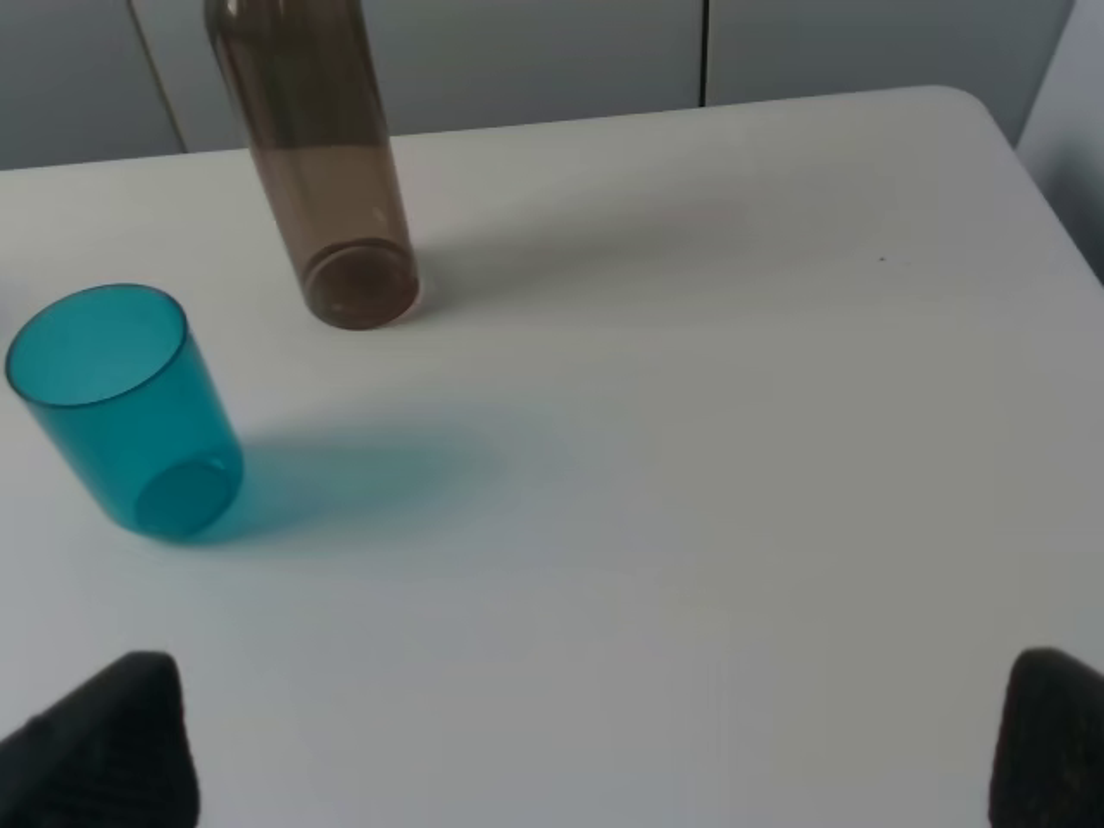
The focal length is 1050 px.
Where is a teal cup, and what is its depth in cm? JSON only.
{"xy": [126, 413], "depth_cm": 39.5}
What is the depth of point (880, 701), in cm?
39.4
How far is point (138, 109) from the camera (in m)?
0.773
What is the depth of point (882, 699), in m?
0.395
